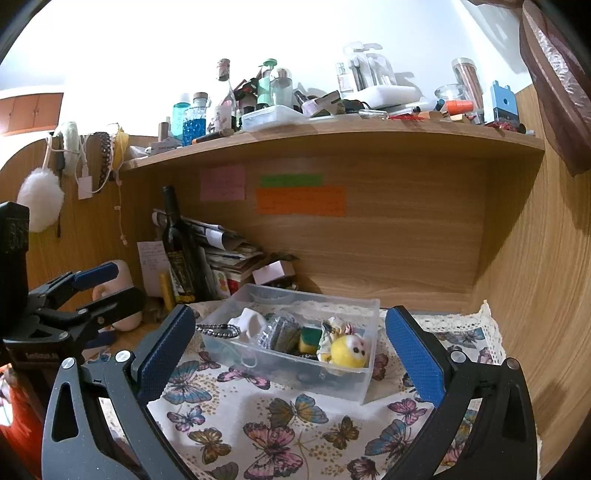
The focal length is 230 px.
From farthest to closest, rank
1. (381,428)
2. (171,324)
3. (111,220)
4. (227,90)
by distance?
1. (111,220)
2. (227,90)
3. (381,428)
4. (171,324)

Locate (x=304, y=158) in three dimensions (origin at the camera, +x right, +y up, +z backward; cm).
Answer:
(3.2, 18.5, -46.3)

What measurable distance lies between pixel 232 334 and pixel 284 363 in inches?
3.45

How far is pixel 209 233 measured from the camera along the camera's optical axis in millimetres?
452

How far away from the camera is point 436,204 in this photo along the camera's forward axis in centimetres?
38.9

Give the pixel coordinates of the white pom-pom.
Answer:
(41, 199)

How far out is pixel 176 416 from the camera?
21.2cm

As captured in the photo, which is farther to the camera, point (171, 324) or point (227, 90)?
point (227, 90)

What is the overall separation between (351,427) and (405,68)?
647mm

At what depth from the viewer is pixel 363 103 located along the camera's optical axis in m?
0.24

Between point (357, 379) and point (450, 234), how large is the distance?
0.35 metres

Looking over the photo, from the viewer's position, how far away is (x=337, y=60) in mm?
340

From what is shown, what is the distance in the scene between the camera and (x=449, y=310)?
42.6 cm

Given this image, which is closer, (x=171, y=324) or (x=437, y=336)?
(x=171, y=324)

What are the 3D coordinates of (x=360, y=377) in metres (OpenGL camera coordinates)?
(0.082, -0.154, -0.224)

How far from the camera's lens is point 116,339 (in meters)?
0.36

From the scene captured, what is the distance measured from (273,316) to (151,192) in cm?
45.2

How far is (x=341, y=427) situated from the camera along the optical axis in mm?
207
